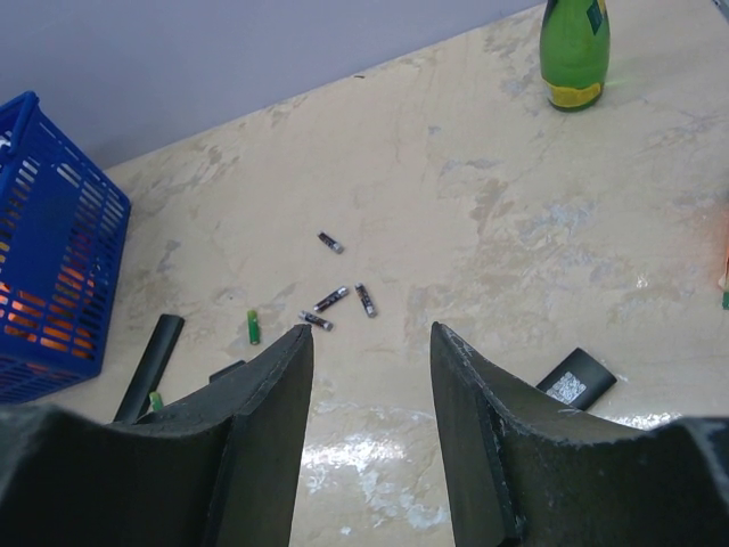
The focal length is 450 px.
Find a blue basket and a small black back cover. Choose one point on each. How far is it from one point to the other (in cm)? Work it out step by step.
Blue basket: at (64, 215), depth ≈ 60.8 cm
Small black back cover: at (578, 382), depth ≈ 36.1 cm
Offset in the image plane ≈ 61.5 cm
Depth offset = 60.8 - 36.1 = 24.7 cm
Total distance = √(offset in the image plane² + depth offset²) = √(61.5² + 24.7²) = 66.3 cm
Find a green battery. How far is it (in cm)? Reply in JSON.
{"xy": [254, 333], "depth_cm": 52.2}
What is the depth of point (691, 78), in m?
0.471
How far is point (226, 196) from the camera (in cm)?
67.7
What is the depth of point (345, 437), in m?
0.429
